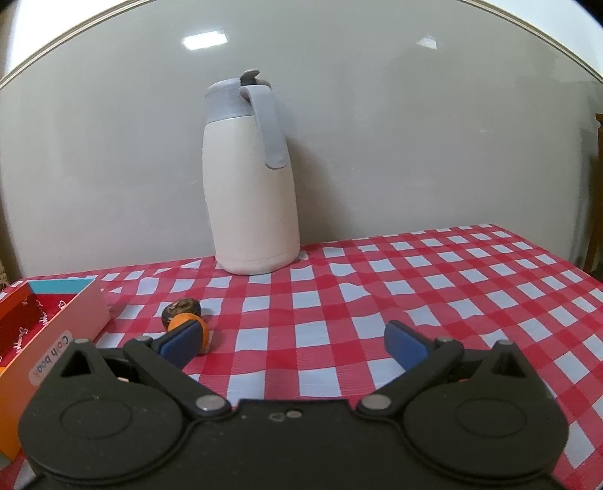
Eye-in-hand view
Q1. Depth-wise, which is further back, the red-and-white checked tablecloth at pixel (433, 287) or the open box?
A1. red-and-white checked tablecloth

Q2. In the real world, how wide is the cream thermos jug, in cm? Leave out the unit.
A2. 12.0

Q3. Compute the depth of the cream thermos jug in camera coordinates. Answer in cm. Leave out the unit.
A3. 34.3

